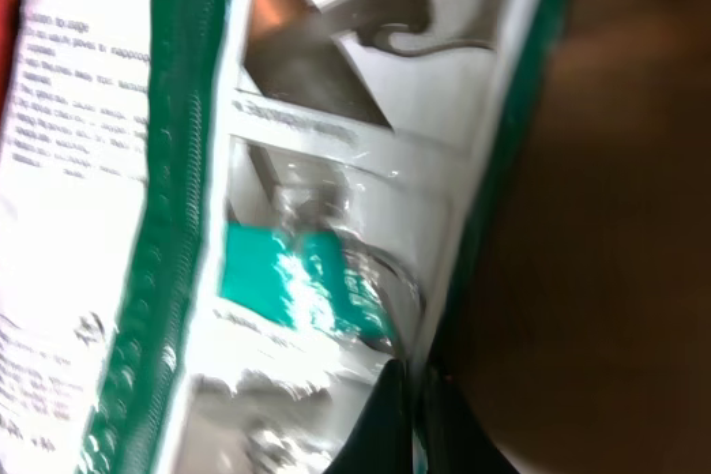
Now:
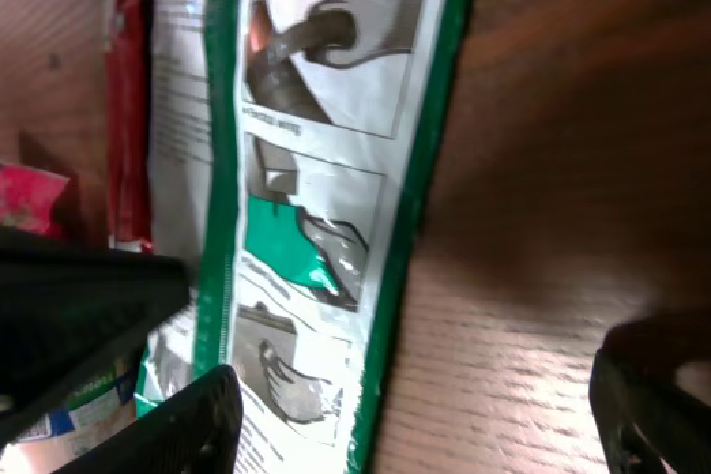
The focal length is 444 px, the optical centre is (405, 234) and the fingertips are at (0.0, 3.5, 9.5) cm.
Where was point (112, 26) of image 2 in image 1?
out of view
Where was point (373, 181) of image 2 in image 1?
[437, 211]
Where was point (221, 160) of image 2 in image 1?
[167, 173]
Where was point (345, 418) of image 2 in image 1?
out of view
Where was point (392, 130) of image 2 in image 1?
[468, 145]
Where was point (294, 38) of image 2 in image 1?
[340, 14]
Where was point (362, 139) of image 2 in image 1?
[430, 154]
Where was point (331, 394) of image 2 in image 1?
out of view
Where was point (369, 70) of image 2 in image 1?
[444, 63]
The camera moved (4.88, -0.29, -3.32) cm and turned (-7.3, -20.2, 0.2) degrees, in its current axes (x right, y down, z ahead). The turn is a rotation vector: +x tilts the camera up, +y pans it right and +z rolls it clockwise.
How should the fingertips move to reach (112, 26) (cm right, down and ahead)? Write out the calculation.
In image 1: out of view, so can't triangulate
Depth by eye ≈ 18.9 cm
Right of the camera ≈ -12.7 cm
Down from the camera ≈ -9.0 cm
From the fingertips = (right, down, depth) - fingertips = (-12.7, -9.0, 18.9) - (0.0, 3.5, 9.5) = (-12.7, -12.5, 9.4) cm
Would closing now pinch that exact spot? no
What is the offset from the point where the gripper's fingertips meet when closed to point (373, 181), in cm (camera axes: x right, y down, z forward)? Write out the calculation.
In image 1: (437, 211)
Lens distortion: small
Corrected for the turn = (437, 211) rotated by (7.3, 20.2, -0.2) degrees = (608, 148)
Disparity in x = 608 - 373 = 235 px
Pixels from centre = 608 - 405 = 203 px
Depth = (focal length * move right - pixels from centre * move ahead) / disparity = (444 * 4.88 - 203 * (-3.32)) / 235 = (2166.72 - (-673.96)) / 235 = 2840.68 / 235 = 12.1 cm
Right of the camera = (x - centre x) * depth / focal length = (373 - 405) * 12.1 / 444 = -0.9 cm
Down from the camera = (y - centre y) * depth / focal length = (181 - 234) * 12.1 / 444 = -1.4 cm
From the fingertips = (right, down, depth) - fingertips = (-0.9, -1.4, 12.1) - (0.0, 3.5, 9.5) = (-0.9, -4.9, 2.6) cm
Would closing now pinch that exact spot? no
